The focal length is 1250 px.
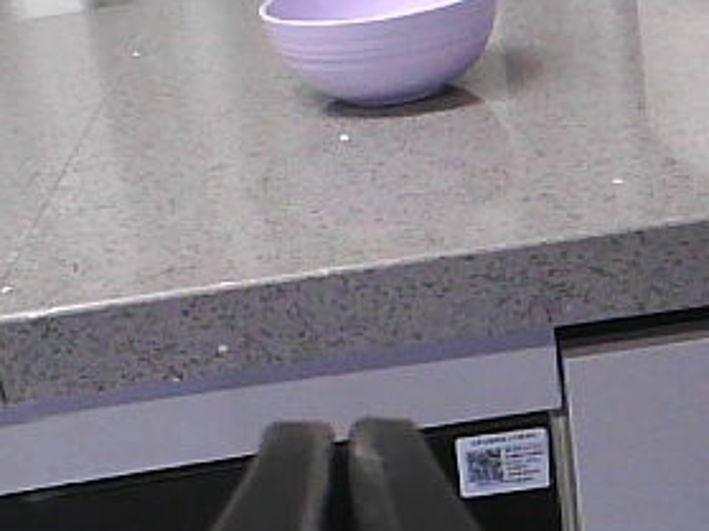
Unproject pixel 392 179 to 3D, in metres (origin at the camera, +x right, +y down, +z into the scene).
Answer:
(0.018, -0.040, 0.591)

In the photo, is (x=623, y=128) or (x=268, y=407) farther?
(x=623, y=128)

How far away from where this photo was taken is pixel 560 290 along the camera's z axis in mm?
512

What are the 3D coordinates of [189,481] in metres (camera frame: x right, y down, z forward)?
(-0.072, 0.094, 0.560)

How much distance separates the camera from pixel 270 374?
537mm

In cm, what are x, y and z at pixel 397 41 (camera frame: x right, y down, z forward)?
(2.2, -11.5, 64.9)

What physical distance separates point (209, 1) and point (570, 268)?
634mm

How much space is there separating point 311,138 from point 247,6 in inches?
15.49

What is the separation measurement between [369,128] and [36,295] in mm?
219

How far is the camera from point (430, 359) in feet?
1.77

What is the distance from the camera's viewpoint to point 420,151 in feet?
2.04

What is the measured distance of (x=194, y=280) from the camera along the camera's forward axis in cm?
51.4

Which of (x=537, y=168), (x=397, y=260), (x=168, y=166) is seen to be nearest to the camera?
(x=397, y=260)

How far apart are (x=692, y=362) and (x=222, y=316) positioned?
0.20m

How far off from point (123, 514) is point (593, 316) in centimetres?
22.1

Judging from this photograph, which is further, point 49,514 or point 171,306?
point 49,514

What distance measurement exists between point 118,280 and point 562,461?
0.21 metres

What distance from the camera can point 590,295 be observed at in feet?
1.69

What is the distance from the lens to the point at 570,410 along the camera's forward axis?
1.805ft

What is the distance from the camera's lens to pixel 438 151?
620 mm

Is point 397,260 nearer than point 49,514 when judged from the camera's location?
Yes

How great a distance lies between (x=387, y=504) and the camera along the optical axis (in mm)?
101

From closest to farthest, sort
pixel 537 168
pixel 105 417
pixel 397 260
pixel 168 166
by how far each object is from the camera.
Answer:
pixel 397 260
pixel 105 417
pixel 537 168
pixel 168 166
